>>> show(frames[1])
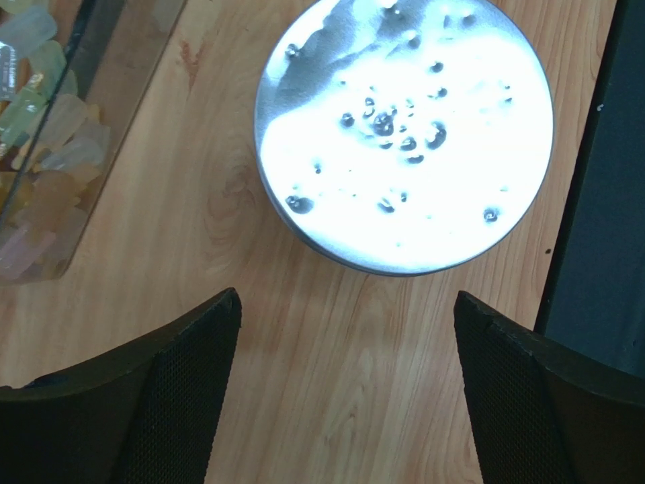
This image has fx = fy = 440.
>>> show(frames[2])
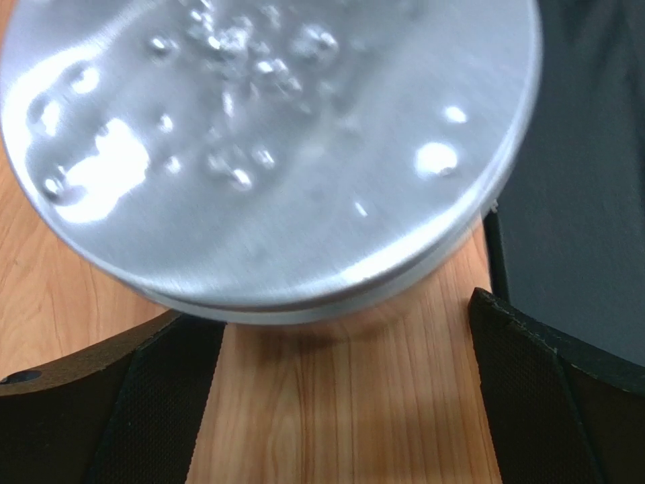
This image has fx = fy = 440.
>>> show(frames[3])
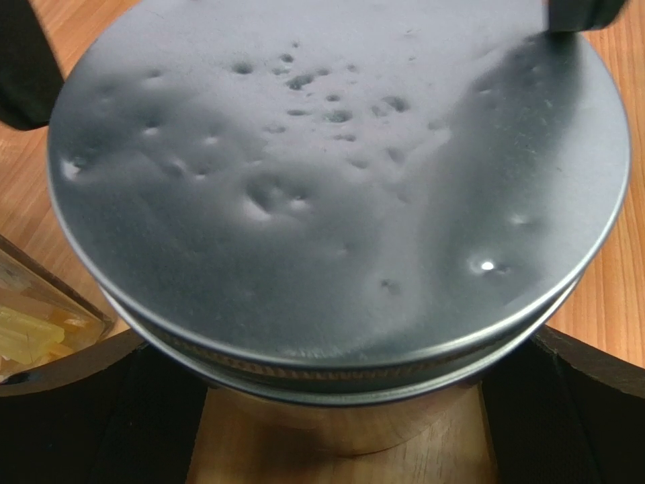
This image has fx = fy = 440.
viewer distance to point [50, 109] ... 3.0 in.
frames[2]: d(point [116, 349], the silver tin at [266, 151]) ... 2.3 in.
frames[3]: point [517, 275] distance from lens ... 2.0 in.
